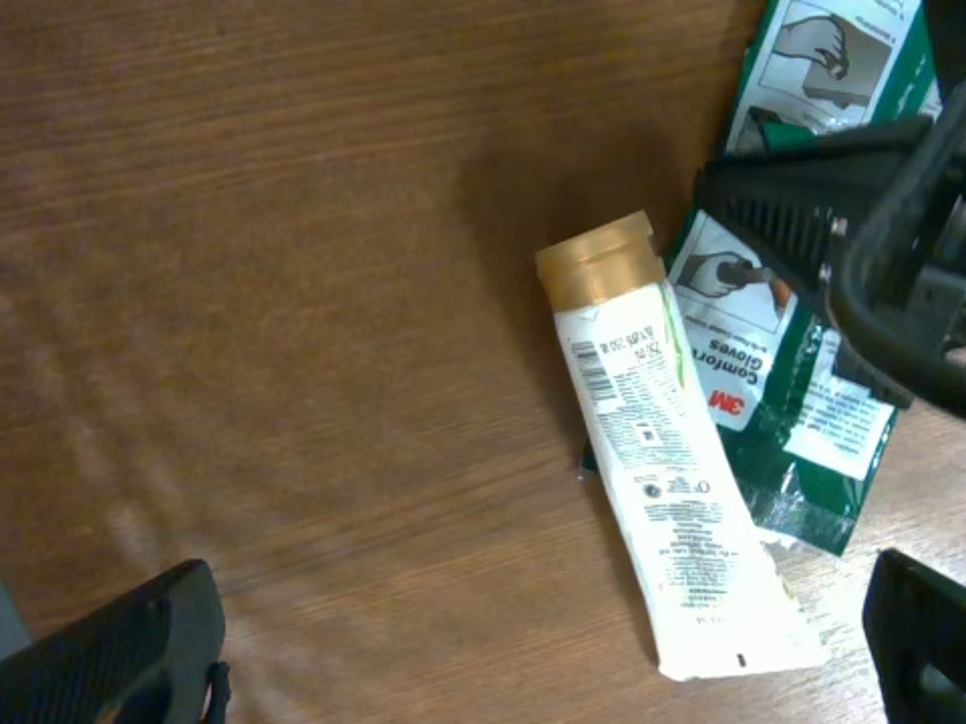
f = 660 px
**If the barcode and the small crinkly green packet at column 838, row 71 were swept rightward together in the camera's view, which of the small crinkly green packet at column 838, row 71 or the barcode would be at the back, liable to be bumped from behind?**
The barcode.

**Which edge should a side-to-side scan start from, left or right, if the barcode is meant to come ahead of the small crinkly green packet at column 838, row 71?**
Left.

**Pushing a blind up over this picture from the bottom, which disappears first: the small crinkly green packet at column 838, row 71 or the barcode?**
The barcode.

